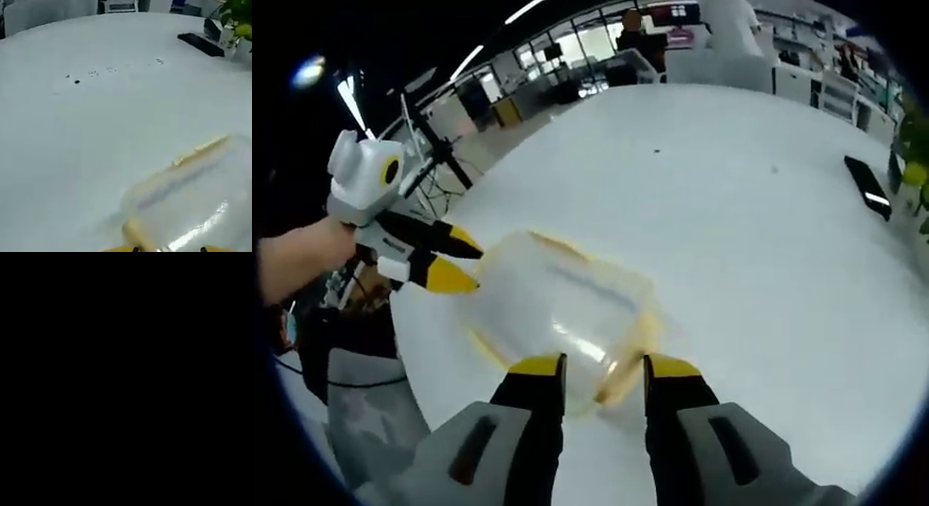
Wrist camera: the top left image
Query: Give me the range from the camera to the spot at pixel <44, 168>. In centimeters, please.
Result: Roughly 23.1 centimeters from the viewpoint.
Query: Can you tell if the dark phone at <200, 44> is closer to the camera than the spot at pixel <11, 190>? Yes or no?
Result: No.
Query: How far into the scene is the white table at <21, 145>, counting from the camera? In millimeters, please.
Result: About 257 millimeters from the camera.
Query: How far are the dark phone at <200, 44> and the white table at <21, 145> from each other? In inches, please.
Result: Around 23.1 inches, point to point.
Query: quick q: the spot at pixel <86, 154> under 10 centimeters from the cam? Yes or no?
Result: No.
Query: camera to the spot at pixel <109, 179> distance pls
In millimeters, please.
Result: Close to 223 millimeters.
